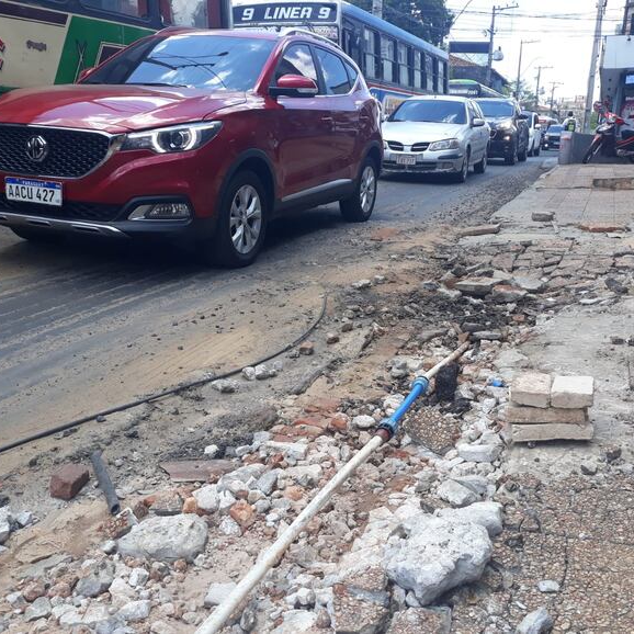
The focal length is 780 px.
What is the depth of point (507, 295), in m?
5.766
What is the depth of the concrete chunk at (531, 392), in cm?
326.4
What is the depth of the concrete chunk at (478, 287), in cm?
586.3
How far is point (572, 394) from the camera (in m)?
3.178
